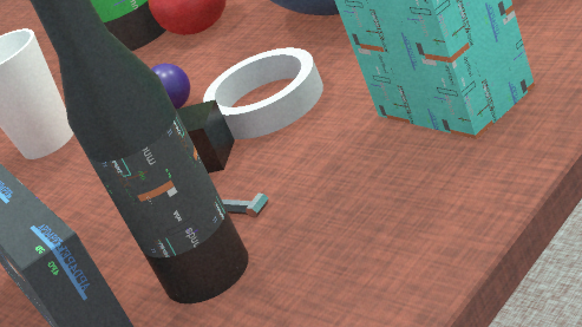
Operator: Estimate depth: the bottle at column 135, row 139. Answer in centimeters.
Robot: about 53.5 centimetres
Operator: I'd like the distance from the camera to the cup at column 19, row 92. Answer in centimeters.
Robot: about 82.0 centimetres
Operator: Depth-wise, which is further back, pixel column 183, row 148 or pixel column 368, row 102?
Robot: pixel column 368, row 102
Operator: From the camera, how far is pixel column 6, row 205 in centimeters?
Robot: about 59.9 centimetres
Operator: Measure the cup at column 19, row 92 to the bottle at column 135, row 139, straight line. Answer in centimeters.
Robot: about 32.7 centimetres
Operator: How far from the camera would you say pixel column 66, row 239 is in centimeters?
Robot: about 53.8 centimetres
